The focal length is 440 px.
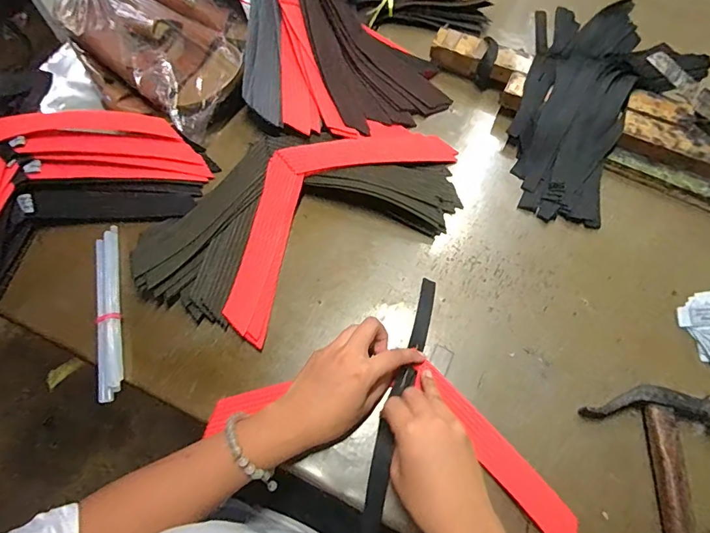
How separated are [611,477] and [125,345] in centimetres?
48.7

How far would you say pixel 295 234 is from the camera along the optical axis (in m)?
0.512

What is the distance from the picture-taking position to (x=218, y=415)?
0.419 meters

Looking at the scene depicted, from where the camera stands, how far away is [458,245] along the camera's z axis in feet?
1.662

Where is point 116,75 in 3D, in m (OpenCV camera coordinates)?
(-0.303, -0.244, 0.566)

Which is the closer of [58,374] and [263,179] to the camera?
[263,179]

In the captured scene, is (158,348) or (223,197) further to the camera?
(223,197)

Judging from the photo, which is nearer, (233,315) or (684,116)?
(233,315)

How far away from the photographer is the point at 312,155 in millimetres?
516

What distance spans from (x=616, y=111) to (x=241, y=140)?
1.504 feet

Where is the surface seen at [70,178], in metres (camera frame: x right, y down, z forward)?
(-0.330, -0.102, 0.515)

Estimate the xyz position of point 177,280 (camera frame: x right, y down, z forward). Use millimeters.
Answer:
(-191, 15, 479)

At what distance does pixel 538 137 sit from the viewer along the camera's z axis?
1.735 feet

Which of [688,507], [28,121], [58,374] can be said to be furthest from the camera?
[58,374]

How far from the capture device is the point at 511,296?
479 millimetres

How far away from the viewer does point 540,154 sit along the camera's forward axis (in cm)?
52.7

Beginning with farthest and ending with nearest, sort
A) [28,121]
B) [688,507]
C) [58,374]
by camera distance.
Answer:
[58,374] > [28,121] > [688,507]

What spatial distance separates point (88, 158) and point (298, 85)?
0.854 ft

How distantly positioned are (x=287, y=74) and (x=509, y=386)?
43.1cm

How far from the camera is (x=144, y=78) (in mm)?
553

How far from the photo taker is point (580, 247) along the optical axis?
504 mm

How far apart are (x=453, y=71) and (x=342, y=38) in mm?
161

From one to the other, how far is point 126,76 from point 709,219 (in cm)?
72.1
